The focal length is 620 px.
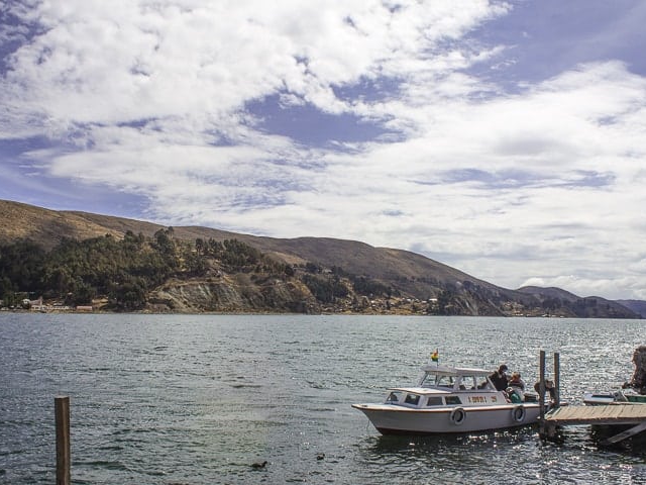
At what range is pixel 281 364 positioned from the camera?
75.3 meters

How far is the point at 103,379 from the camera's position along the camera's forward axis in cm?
5664

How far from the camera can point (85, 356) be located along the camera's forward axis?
77.7m

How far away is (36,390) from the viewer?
161 ft

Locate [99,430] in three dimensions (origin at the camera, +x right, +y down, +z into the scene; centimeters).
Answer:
(-1280, 1079, 3523)

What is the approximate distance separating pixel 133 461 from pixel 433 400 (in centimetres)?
1691

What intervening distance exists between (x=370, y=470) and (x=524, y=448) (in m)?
10.2

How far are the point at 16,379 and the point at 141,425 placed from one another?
2396 cm

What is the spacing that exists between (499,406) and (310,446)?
12209mm

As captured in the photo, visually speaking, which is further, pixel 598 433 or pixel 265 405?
pixel 265 405

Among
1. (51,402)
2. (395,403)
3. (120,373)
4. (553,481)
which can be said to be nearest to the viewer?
(553,481)

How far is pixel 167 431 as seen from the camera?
3562 centimetres

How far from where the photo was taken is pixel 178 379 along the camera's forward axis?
58403mm

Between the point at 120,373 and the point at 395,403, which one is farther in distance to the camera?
the point at 120,373

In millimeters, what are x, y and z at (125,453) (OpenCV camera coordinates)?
(-9891, 10561, 30870)

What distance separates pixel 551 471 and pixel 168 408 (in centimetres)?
2524

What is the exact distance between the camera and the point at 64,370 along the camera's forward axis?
6257 cm

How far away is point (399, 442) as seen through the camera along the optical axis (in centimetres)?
3456

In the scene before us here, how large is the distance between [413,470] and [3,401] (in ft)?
98.8

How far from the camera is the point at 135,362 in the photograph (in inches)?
2866

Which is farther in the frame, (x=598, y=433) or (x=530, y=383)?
(x=530, y=383)

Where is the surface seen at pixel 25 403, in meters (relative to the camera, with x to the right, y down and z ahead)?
(-20.79, 11.28, 42.94)

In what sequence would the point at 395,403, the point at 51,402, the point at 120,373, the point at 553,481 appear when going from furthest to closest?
the point at 120,373
the point at 51,402
the point at 395,403
the point at 553,481
